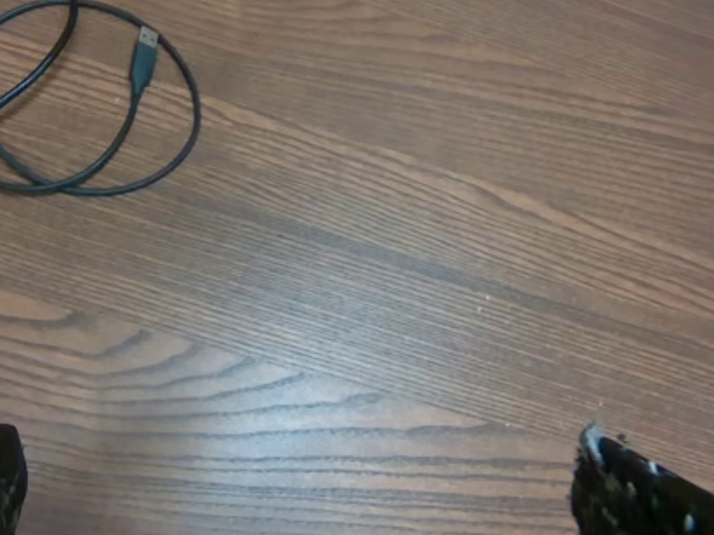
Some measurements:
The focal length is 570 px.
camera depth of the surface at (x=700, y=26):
530 mm
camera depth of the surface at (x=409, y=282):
368 mm
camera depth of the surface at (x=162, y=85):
362 mm
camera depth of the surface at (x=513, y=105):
440 mm
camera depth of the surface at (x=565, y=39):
479 mm
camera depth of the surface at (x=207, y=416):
309 mm
